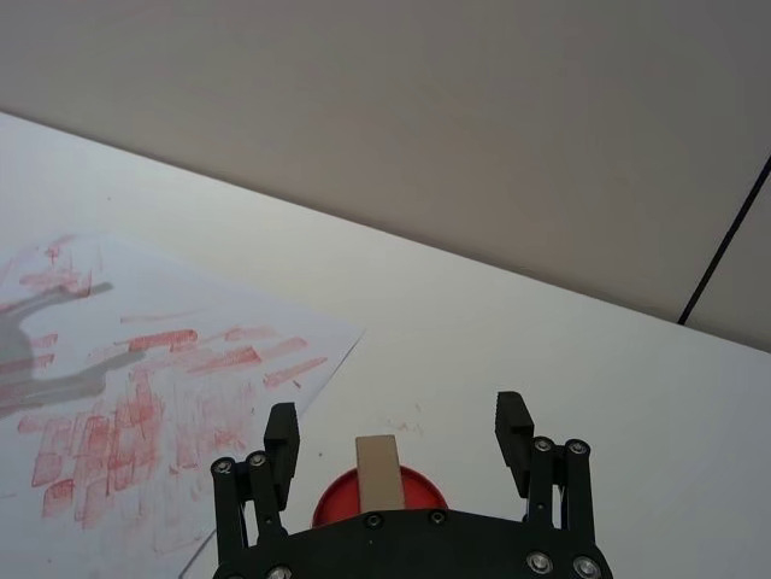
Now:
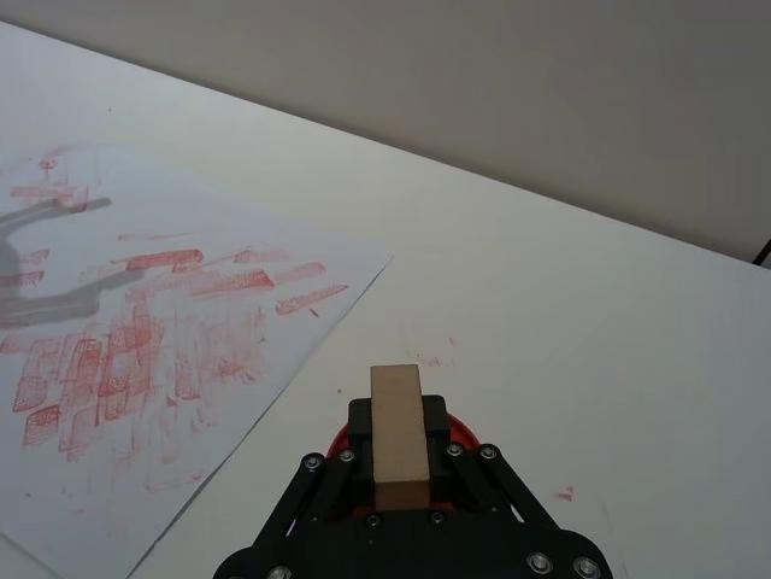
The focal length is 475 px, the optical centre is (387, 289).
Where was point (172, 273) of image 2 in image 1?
[170, 352]
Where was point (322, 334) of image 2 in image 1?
[304, 404]
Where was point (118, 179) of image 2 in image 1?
[118, 264]
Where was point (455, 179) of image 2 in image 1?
[421, 255]
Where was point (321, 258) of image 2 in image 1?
[302, 334]
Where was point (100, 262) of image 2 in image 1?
[105, 344]
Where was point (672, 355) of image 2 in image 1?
[608, 410]
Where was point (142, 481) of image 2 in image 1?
[150, 544]
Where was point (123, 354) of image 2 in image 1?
[129, 428]
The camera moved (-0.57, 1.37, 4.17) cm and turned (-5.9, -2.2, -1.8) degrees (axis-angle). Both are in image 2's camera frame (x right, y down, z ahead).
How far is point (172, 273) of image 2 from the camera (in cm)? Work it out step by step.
Match in image 1: (170, 352)
Lens distortion: small
With the camera's turn undone = (170, 352) rotated by (5.9, 2.2, 1.8) degrees = (192, 296)
Parallax in y = 296 − 273 = 23 px
Pixels from centre = 296 − 289 = 7 px
Depth = (focal length × move down − pixels from centre × move ahead) ÷ parallax = (475 × 1.37 − 7 × 4.17) ÷ 23 = (650.75 − 29.19) ÷ 23 = 621.56 ÷ 23 = 27.0 cm
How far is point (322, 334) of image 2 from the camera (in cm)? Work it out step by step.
Match in image 1: (304, 404)
Lens distortion: small
With the camera's turn undone = (304, 404) rotated by (5.9, 2.2, 1.8) degrees = (321, 350)
Parallax in y = 350 − 334 = 16 px
Pixels from centre = 350 − 289 = 61 px
Depth = (focal length × move down − pixels from centre × move ahead) ÷ parallax = (475 × 1.37 − 61 × 4.17) ÷ 16 = (650.75 − 254.37) ÷ 16 = 396.38 ÷ 16 = 24.8 cm
